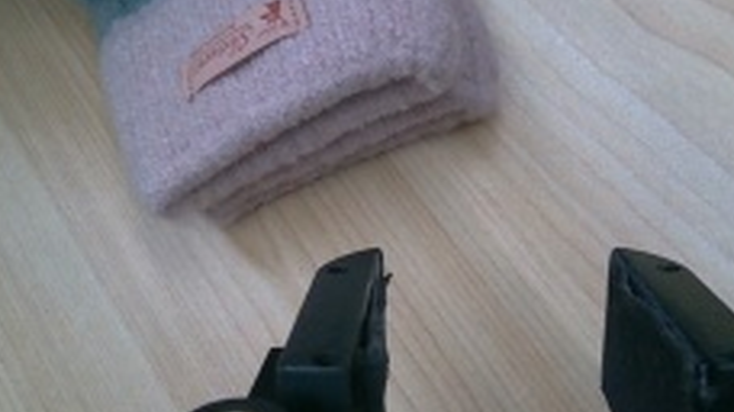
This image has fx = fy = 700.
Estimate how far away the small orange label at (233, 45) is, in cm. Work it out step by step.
Actual span ≈ 3.3 cm
Opposite edges: (185, 75), (304, 3)
Span in pixels = √((304 - 185)² + (75 - 3)²) = 139 px
Depth = focal length × actual span / span in pixels = 700 × 3.3 / 139 = 16.6 cm
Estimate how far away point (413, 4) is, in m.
0.16
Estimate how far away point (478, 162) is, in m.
0.17
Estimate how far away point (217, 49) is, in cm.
16.3
